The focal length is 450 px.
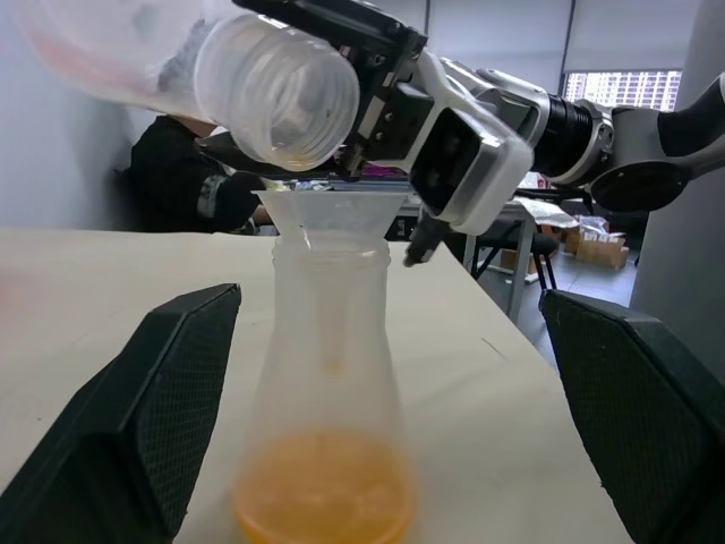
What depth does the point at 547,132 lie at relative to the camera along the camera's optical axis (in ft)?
0.96

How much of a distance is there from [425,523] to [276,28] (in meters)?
0.22

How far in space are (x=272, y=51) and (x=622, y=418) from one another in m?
0.15

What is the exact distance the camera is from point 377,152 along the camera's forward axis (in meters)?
0.21

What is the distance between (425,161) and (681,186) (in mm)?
240

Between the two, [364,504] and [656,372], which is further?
[364,504]

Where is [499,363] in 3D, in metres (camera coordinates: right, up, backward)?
(0.115, -0.076, -0.376)

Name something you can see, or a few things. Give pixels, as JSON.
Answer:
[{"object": "clear flask-shaped bottle", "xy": [326, 430]}, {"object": "small see-through funnel", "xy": [331, 217]}]

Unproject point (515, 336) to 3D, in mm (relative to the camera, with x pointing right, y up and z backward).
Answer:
(148, -61, -432)

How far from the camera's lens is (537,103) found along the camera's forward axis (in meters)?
0.28

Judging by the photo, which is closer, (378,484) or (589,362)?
(589,362)

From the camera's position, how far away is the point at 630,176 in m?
0.32

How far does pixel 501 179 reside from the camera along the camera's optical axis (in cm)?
17.9

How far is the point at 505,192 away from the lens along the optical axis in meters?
0.18

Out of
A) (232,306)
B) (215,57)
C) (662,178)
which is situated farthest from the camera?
(662,178)

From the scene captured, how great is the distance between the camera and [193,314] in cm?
7.5

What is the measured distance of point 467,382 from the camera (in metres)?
0.34

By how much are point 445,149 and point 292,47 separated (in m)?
0.07
